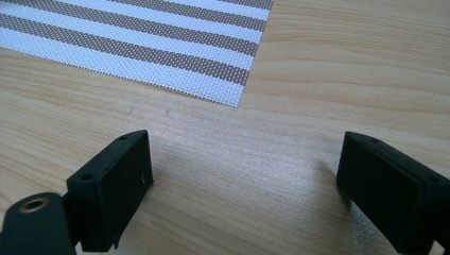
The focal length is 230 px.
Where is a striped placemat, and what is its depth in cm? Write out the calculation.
Position in the image: (177, 45)
Edge pixels: (26, 53), (255, 53)
Apparent size = 255 - 26 = 229 px
Actual size ≈ 13.7 cm
Depth = focal length · actual size / apparent size = 230 · 13.7 / 229 = 13.8 cm
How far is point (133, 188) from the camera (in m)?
0.07
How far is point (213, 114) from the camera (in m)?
0.12
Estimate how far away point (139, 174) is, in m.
0.08
